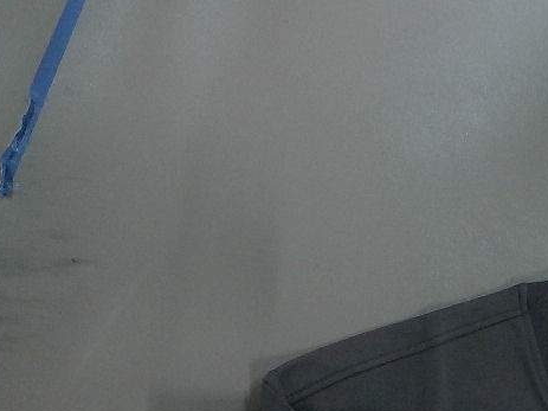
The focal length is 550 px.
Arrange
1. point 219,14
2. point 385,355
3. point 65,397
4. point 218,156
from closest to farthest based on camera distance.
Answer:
point 65,397, point 385,355, point 218,156, point 219,14

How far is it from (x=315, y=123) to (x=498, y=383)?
0.522ft

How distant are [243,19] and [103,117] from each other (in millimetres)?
101

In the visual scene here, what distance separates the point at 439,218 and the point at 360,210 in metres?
0.043

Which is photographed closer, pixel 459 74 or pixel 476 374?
pixel 476 374

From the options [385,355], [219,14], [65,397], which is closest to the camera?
[65,397]

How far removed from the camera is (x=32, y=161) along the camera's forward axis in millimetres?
279

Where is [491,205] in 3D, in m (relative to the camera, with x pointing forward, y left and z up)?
(0.299, -0.118, 0.000)

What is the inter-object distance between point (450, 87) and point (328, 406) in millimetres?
192

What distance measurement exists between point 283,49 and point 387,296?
15.2 cm

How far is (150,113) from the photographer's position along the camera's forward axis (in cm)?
29.6

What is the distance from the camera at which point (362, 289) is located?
0.276m

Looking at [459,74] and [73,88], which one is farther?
[459,74]

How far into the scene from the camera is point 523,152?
1.026 feet

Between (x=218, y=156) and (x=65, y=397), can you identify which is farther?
(x=218, y=156)

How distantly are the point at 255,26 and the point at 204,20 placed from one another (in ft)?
0.099

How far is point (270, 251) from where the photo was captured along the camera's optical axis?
0.277 metres

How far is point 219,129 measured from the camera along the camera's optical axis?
0.974 feet

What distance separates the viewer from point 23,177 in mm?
276

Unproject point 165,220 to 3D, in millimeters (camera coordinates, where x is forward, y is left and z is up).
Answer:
(276, 55, -8)

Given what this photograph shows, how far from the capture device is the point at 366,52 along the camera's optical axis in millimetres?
325

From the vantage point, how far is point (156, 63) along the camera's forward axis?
306mm

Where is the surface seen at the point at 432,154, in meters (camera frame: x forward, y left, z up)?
(0.306, -0.088, 0.028)
